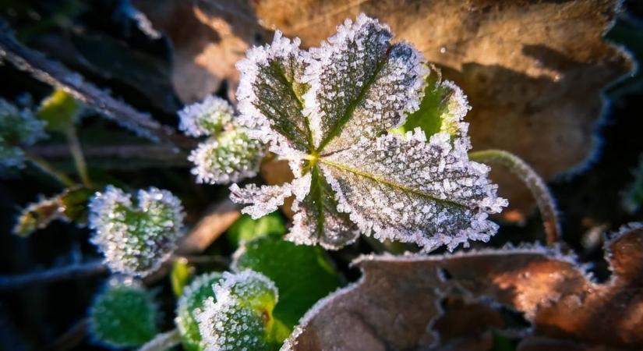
Question: Estimate depth: the plant stem @ (x=530, y=183). [cm] Roughly is fine. Digits only.
Answer: 13

